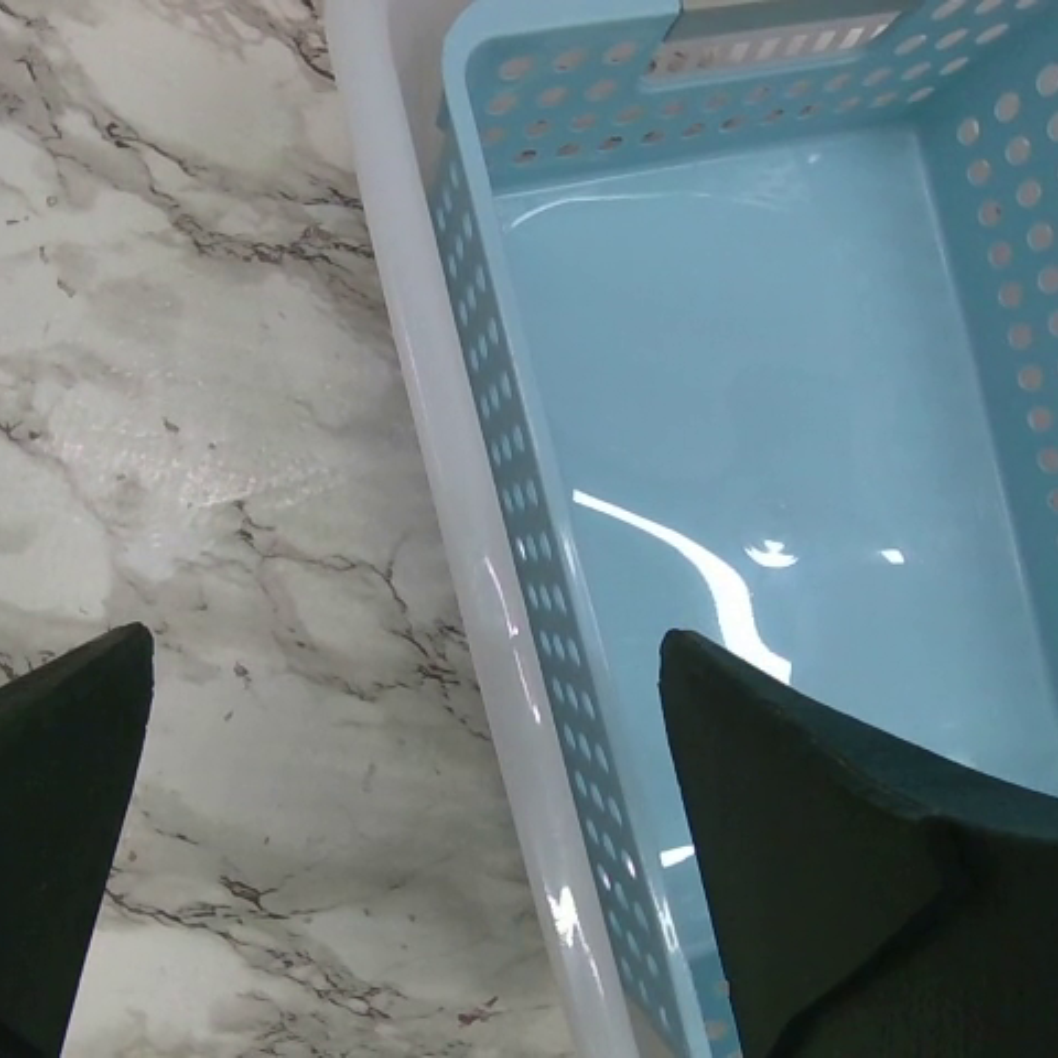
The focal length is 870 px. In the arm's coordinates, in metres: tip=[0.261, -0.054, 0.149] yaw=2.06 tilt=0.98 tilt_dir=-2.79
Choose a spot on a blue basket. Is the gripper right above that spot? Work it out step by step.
Blue basket: at (796, 285)
Where the gripper would land: (337, 634)
Gap right in the picture: about 0.164 m
Gap up in the picture: about 0.126 m
Picture right, in the arm's axes = (cos(yaw), sin(yaw)) = (cos(2.06), sin(2.06)) = (-0.470, 0.883)
Picture up, in the arm's axes = (-sin(yaw), cos(yaw)) = (-0.883, -0.470)
Move = gap right * picture right + gap up * picture up = 0.164 * (-0.470, 0.883) + 0.126 * (-0.883, -0.470) = (-0.188, 0.086) m
Goal = tip + move = (0.261, -0.054) + (-0.188, 0.086) = (0.073, 0.032) m
Length of the move = sqrt((-0.188)^2 + 0.086^2) = 0.207 m
Lined up (within 0.02 m)? 0.207 >= 0.02, so no
